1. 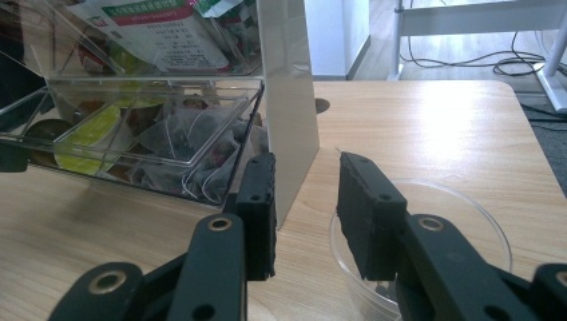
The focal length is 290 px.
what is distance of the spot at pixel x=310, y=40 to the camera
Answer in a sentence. The spot at pixel x=310, y=40 is at a depth of 1.78 meters.
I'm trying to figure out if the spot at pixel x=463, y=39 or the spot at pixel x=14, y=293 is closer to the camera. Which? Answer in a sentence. Comparing the spot at pixel x=463, y=39 and the spot at pixel x=14, y=293, the smaller distance from the camera belongs to the spot at pixel x=14, y=293.
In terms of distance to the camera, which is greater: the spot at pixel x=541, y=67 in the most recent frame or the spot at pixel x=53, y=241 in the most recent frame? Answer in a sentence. Of the spot at pixel x=541, y=67 in the most recent frame and the spot at pixel x=53, y=241 in the most recent frame, the camera is farther from the spot at pixel x=541, y=67 in the most recent frame.
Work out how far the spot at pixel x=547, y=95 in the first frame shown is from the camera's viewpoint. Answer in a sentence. From the lens, the spot at pixel x=547, y=95 in the first frame shown is about 1.41 meters away.
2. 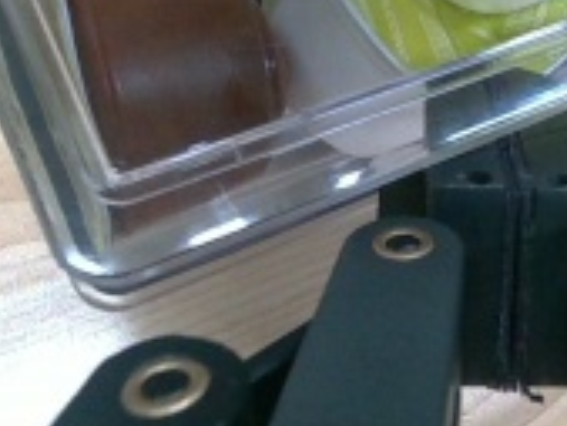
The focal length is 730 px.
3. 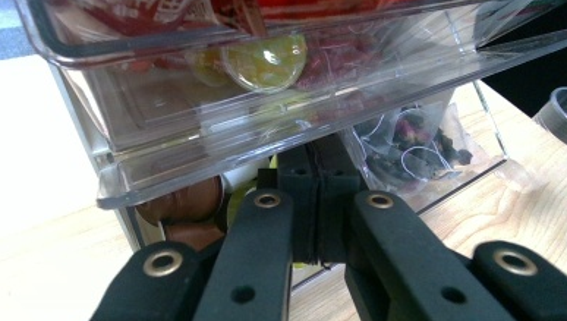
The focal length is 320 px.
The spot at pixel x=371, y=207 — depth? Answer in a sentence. The camera is separated from the spot at pixel x=371, y=207 by 0.08 meters.
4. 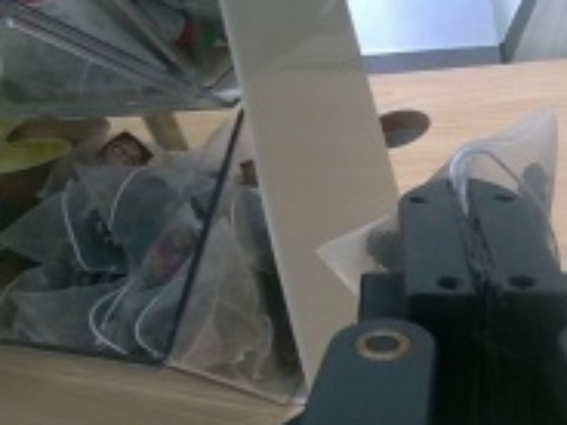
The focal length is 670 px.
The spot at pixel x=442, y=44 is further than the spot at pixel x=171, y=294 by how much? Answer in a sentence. With the spot at pixel x=171, y=294 set to zero depth, the spot at pixel x=442, y=44 sits at 1.64 meters.
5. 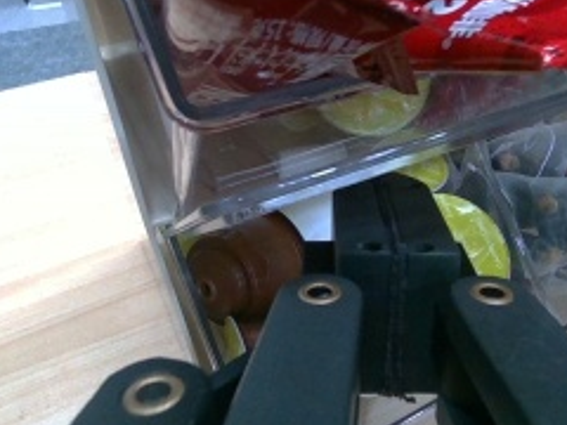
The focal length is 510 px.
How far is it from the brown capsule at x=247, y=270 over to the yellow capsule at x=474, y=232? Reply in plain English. Straight-line distance, the brown capsule at x=247, y=270 to the yellow capsule at x=474, y=232: 0.09 meters.
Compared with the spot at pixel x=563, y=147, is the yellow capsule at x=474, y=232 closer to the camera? yes
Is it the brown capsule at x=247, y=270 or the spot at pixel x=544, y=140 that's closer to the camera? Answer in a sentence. Between the brown capsule at x=247, y=270 and the spot at pixel x=544, y=140, the one closer to the camera is the brown capsule at x=247, y=270.
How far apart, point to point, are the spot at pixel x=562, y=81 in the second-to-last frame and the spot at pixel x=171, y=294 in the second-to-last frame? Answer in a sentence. In the real scene, the spot at pixel x=562, y=81 in the second-to-last frame and the spot at pixel x=171, y=294 in the second-to-last frame are separated by 0.30 meters, point to point.
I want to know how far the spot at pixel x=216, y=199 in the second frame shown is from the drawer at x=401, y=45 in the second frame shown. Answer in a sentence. In the real scene, the spot at pixel x=216, y=199 in the second frame shown and the drawer at x=401, y=45 in the second frame shown are separated by 0.04 meters, point to point.
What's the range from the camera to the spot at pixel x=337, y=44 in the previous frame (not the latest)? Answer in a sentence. The estimated depth of the spot at pixel x=337, y=44 in the previous frame (not the latest) from the camera is 0.29 meters.
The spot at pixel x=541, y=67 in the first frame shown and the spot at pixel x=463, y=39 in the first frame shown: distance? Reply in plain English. Straight-line distance, the spot at pixel x=541, y=67 in the first frame shown to the spot at pixel x=463, y=39 in the first frame shown: 0.61 meters.
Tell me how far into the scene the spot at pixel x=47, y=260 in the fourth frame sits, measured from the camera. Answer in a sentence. Seen from the camera, the spot at pixel x=47, y=260 in the fourth frame lies at a depth of 0.32 meters.
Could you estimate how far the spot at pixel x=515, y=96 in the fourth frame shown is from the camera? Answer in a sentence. The distance between the lens and the spot at pixel x=515, y=96 in the fourth frame shown is 0.43 meters.
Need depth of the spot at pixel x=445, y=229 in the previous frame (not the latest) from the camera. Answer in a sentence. In camera coordinates, the spot at pixel x=445, y=229 in the previous frame (not the latest) has a depth of 0.09 meters.
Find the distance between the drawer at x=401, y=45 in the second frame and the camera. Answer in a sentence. From the lens, the drawer at x=401, y=45 in the second frame is about 0.12 meters away.
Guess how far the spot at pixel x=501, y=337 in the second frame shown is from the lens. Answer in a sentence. The distance between the lens and the spot at pixel x=501, y=337 in the second frame shown is 0.09 meters.
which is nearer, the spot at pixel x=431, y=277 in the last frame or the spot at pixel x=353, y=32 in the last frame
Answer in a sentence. Of the two, the spot at pixel x=431, y=277 in the last frame and the spot at pixel x=353, y=32 in the last frame, the one nearest the camera is the spot at pixel x=353, y=32 in the last frame.
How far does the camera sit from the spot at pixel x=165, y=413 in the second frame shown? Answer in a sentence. Looking through the camera, the spot at pixel x=165, y=413 in the second frame shown is about 0.06 meters away.
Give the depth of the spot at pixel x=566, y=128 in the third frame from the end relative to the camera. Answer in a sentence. The camera is separated from the spot at pixel x=566, y=128 in the third frame from the end by 0.27 meters.
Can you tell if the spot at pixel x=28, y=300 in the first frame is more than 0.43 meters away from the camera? no
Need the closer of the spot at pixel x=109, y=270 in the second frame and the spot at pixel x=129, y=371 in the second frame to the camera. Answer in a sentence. Comparing the spot at pixel x=109, y=270 in the second frame and the spot at pixel x=129, y=371 in the second frame, the smaller distance from the camera belongs to the spot at pixel x=129, y=371 in the second frame.
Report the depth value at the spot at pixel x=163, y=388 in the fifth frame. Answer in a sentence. The distance from the camera to the spot at pixel x=163, y=388 in the fifth frame is 0.07 meters.
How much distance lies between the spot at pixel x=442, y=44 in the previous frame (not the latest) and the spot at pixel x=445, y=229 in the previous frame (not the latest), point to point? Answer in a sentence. A string stretched from the spot at pixel x=442, y=44 in the previous frame (not the latest) to the spot at pixel x=445, y=229 in the previous frame (not the latest) would measure 1.92 meters.
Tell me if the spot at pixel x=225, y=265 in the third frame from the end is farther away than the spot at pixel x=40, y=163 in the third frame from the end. no
